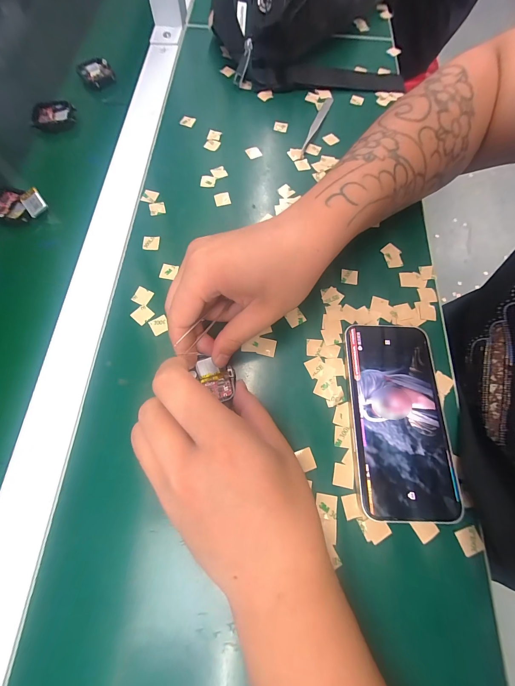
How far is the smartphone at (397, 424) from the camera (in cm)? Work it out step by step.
Opposite edges: (392, 325), (414, 521)
Physical span parallel to the image plane ≈ 15.3 cm
Span in pixels = √((414 − 392)² + (521 − 325)²) = 197 px
Focal length ≈ 280 px
Depth = focal length × physical span ÷ span in pixels = 280 × 15.3 ÷ 197 = 21.7 cm
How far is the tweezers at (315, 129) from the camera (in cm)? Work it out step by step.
Opposite edges: (330, 96), (300, 157)
Physical span parallel to the image plane ≈ 8.1 cm
Span in pixels = √((330 − 300)² + (157 − 96)²) = 68 px
Depth = focal length × physical span ÷ span in pixels = 280 × 8.1 ÷ 68 = 33.4 cm
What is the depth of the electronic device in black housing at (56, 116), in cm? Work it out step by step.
Opposite edges: (31, 116), (75, 116)
Physical span parallel to the image plane ≈ 5.3 cm
Span in pixels = 75 − 31 = 44 px
Depth = focal length × physical span ÷ span in pixels = 280 × 5.3 ÷ 44 = 33.7 cm
